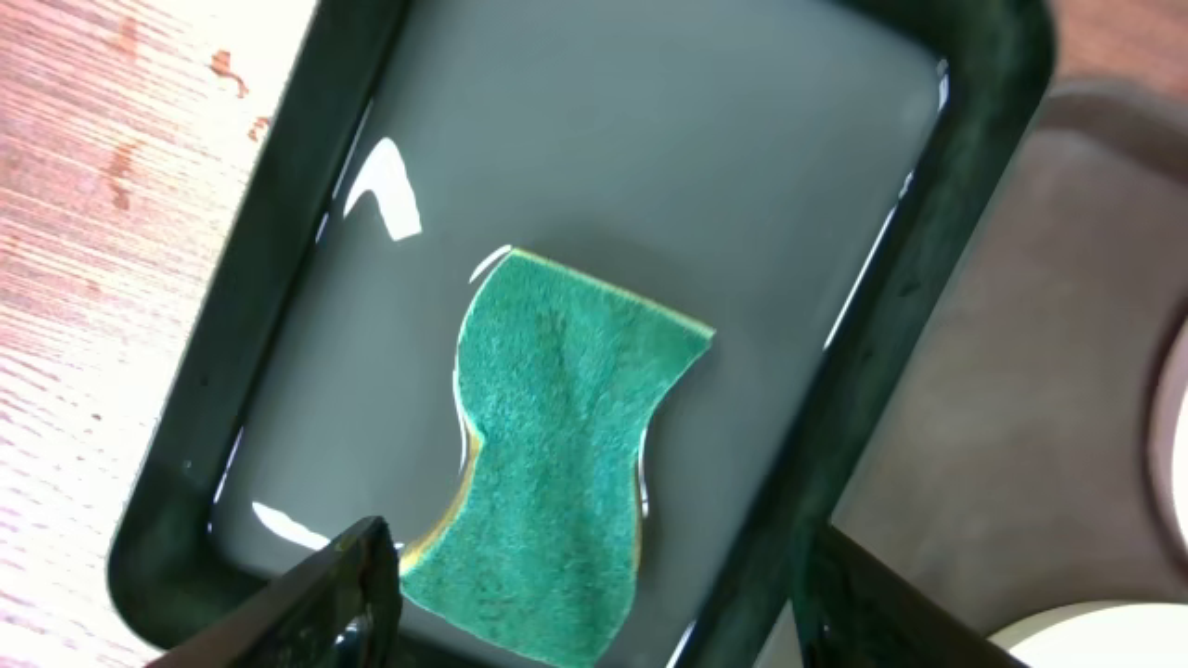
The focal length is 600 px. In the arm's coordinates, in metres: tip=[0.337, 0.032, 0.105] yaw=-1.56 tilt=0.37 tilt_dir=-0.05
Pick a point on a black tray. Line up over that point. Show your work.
Black tray: at (810, 574)
Going straight down, the gripper lands at: (583, 425)
Gap right in the picture ≈ 0.032 m
Gap up in the picture ≈ 0.001 m
Picture right, in the arm's axes = (cos(yaw), sin(yaw)) = (cos(-1.56), sin(-1.56)) = (0.011, -1.000)
Picture up, in the arm's axes = (-sin(yaw), cos(yaw)) = (1.000, 0.011)
Move = gap right × picture right + gap up × picture up = 0.032 × (0.011, -1.000) + 0.001 × (1.000, 0.011) = (0.001, -0.032) m
Goal = tip + move = (0.337, 0.032) + (0.001, -0.032) = (0.338, 0.000) m
Distance to move = √(0.001² + (-0.032)²) = 0.032 m
Lined up before moving (within 0.02 m)? 0.032 ≥ 0.02, so no
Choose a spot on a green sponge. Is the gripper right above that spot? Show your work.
Green sponge: at (576, 351)
Going straight down, the gripper lands at: (583, 425)
Gap right in the picture ≈ -0.002 m
Gap up in the picture ≈ 0.022 m
Picture right, in the arm's axes = (cos(yaw), sin(yaw)) = (cos(-1.56), sin(-1.56)) = (0.011, -1.000)
Picture up, in the arm's axes = (-sin(yaw), cos(yaw)) = (1.000, 0.011)
Move = gap right × picture right + gap up × picture up = -0.002 × (0.011, -1.000) + 0.022 × (1.000, 0.011) = (0.022, 0.002) m
Goal = tip + move = (0.337, 0.032) + (0.022, 0.002) = (0.359, 0.034) m
Distance to move = √(0.022² + 0.002²) = 0.022 m
Lined up (within 0.02 m)? 0.022 ≥ 0.02, so no
